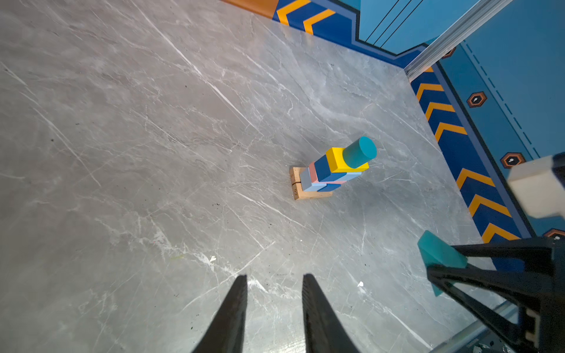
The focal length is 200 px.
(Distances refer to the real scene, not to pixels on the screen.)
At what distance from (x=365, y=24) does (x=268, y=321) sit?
0.743 metres

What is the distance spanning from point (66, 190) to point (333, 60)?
1.982ft

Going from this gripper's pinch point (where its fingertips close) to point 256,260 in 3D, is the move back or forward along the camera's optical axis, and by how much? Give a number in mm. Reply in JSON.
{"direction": "forward", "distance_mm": 184}

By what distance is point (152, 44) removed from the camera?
33.5cm

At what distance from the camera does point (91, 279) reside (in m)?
0.205

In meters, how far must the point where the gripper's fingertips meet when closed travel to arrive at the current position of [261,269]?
0.199

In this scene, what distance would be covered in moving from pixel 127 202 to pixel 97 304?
3.91 inches

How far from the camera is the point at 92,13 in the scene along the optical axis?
0.310m

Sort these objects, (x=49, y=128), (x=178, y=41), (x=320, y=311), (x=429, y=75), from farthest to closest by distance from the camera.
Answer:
(x=429, y=75) > (x=178, y=41) > (x=49, y=128) > (x=320, y=311)

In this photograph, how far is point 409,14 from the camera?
23.22 inches

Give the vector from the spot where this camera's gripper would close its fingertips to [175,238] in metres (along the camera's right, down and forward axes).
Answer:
(-0.125, 0.026, 0.154)

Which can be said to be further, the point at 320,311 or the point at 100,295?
the point at 100,295

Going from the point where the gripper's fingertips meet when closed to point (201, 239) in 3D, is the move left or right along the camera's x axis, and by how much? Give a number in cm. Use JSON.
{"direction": "left", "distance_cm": 9.7}

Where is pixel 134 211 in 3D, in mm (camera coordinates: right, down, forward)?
(-171, 44, 241)

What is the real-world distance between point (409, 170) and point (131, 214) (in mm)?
593

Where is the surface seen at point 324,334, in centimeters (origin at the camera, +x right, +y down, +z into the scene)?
(1.5, 4.6, 6.1)

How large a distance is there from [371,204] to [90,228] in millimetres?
449

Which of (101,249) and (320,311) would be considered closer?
(320,311)

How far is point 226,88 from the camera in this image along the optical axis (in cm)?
36.4

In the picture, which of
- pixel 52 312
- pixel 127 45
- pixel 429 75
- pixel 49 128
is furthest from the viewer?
pixel 429 75

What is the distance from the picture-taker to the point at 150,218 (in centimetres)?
24.5

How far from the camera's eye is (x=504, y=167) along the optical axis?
560mm

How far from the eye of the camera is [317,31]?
589 mm

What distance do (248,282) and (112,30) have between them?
418 mm

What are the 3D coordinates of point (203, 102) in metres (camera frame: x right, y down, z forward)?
(-0.122, -0.112, 0.334)

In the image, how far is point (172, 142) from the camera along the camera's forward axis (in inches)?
11.37

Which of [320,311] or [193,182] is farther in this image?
[193,182]
